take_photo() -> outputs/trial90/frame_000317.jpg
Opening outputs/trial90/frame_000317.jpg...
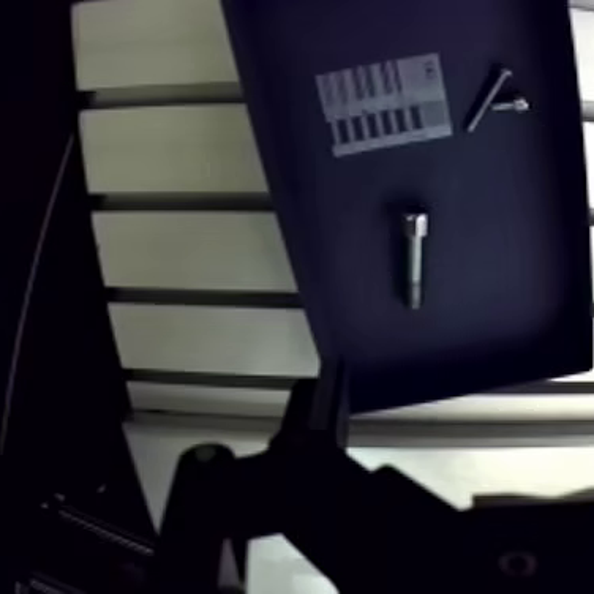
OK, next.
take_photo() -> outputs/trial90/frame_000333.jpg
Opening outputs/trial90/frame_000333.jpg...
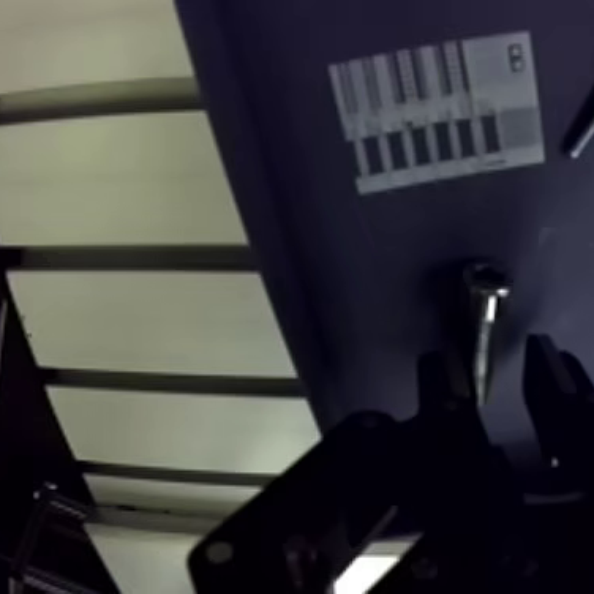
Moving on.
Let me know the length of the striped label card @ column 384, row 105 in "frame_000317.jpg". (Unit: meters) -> 0.051
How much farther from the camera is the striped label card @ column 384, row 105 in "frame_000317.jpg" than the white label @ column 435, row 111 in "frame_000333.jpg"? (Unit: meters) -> 0.093
